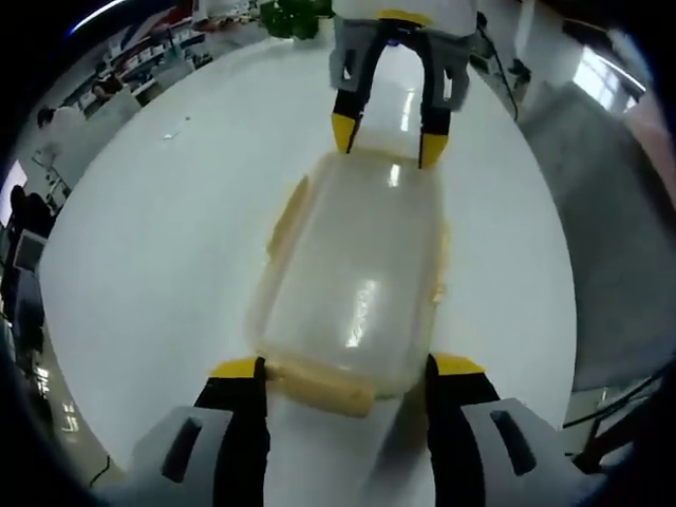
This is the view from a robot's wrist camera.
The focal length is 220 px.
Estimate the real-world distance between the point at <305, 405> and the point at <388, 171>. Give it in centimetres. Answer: Roughly 18.5 centimetres.
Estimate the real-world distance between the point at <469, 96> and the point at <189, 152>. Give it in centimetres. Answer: Roughly 48.6 centimetres.
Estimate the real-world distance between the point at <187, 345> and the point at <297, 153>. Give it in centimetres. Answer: Roughly 19.1 centimetres.
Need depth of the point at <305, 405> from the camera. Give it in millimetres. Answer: The depth is 103 millimetres.
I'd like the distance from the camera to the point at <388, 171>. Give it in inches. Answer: 7.2 inches, roughly.
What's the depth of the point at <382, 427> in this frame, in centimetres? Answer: I'd say 9.8 centimetres.
